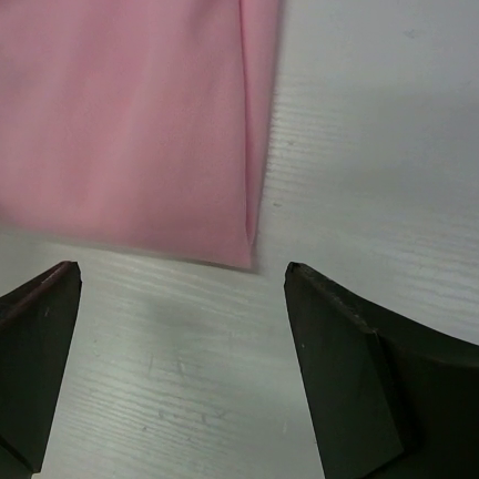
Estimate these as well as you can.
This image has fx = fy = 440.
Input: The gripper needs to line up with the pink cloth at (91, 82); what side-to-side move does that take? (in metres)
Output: Left by 0.04 metres.
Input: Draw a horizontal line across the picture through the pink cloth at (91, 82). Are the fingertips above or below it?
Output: Below.
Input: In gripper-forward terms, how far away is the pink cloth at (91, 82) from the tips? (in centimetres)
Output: About 8 centimetres.
